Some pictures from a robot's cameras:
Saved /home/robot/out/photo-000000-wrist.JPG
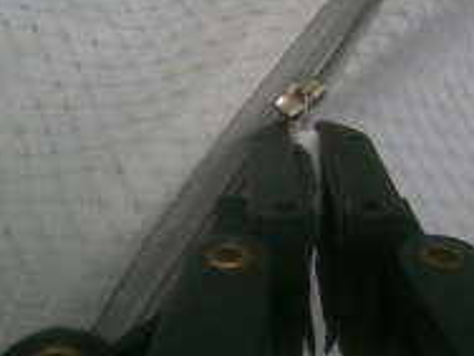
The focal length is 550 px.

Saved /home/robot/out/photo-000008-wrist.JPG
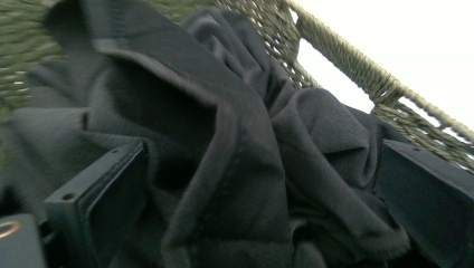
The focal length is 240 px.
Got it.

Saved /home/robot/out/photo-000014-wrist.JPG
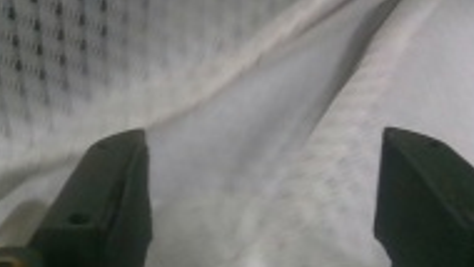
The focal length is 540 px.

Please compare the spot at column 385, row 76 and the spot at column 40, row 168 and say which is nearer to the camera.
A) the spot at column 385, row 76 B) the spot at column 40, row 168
B
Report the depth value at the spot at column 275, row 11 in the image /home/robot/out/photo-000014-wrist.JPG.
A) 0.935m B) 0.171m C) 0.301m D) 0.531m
B
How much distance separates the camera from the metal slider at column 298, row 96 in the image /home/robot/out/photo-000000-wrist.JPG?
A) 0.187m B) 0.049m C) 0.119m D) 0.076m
C
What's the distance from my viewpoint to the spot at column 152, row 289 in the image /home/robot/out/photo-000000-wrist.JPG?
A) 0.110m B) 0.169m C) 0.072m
A
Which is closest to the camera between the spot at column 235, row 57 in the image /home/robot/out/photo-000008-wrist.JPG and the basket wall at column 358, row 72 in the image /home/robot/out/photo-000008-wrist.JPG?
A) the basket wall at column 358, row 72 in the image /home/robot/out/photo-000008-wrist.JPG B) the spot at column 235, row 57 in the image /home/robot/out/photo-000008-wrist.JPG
A
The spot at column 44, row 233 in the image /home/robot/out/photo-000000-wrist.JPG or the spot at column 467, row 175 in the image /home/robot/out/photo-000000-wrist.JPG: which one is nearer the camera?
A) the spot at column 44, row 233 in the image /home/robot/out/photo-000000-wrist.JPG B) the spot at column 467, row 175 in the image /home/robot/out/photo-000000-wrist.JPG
A
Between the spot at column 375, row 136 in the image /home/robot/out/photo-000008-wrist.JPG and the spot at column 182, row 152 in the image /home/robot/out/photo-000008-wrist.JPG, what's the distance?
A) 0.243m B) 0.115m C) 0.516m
B
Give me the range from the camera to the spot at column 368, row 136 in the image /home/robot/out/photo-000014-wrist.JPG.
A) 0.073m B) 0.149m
B
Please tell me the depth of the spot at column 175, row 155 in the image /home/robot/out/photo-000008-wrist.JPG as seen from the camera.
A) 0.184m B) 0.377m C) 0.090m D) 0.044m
C
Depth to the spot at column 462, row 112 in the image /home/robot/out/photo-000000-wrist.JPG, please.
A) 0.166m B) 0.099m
A
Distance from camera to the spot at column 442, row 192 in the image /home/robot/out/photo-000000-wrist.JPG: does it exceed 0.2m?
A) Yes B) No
B
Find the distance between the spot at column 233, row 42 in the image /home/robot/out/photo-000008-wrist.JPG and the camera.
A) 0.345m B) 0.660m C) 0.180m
C
